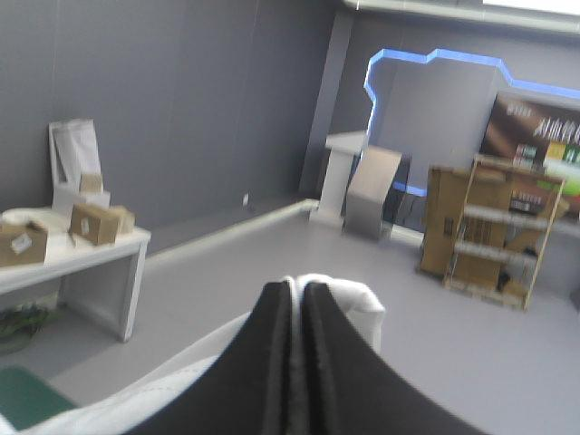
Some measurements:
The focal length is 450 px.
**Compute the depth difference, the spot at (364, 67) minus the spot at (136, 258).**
12.3 feet

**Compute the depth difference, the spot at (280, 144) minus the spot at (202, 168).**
4.7 feet

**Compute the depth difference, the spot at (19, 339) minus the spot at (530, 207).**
-7.7 feet

